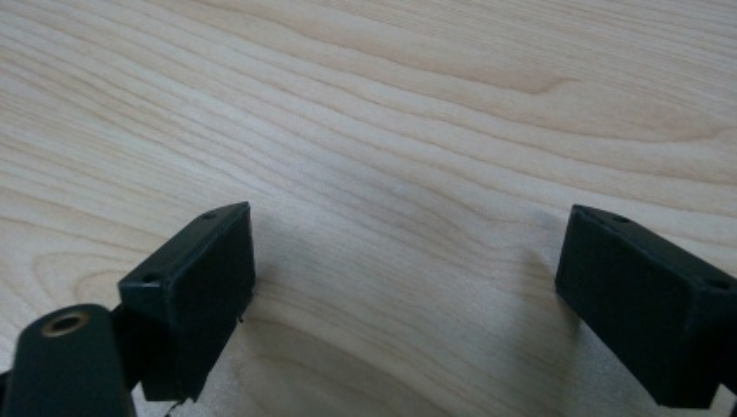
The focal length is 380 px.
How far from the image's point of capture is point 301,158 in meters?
0.129

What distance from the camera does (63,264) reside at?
11.9 cm

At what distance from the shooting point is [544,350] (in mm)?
109

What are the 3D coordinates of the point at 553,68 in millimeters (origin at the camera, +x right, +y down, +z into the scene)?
(68, -51, 138)

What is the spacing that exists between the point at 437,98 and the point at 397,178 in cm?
3.4

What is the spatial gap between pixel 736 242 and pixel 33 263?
0.218 m

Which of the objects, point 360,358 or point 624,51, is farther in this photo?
point 624,51

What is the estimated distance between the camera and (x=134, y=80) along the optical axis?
140 mm

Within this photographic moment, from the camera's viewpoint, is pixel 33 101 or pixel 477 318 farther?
pixel 33 101

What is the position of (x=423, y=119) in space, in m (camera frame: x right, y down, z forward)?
(0.019, -0.031, 0.133)

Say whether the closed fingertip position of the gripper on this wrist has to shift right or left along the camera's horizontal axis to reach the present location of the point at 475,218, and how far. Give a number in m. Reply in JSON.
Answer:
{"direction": "right", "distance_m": 0.026}

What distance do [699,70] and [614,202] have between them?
6.3 cm

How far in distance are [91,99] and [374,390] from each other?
0.142 metres

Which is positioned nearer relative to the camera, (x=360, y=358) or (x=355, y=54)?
(x=360, y=358)

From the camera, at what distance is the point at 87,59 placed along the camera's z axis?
5.66 inches

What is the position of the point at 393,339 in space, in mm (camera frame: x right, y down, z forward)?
(8, 39, 111)

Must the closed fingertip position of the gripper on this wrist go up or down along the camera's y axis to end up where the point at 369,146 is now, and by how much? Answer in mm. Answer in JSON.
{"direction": "up", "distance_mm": 28}

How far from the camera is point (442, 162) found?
0.417 ft

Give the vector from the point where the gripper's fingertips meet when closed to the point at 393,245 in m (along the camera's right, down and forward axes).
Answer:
(-0.001, 0.005, 0.006)

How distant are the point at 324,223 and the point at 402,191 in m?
0.027

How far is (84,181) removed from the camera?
0.128 metres

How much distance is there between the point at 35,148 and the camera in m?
0.132

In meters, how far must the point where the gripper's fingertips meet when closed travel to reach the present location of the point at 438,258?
0.017

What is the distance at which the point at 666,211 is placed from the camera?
0.118 meters

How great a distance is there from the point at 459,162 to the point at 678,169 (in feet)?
0.232
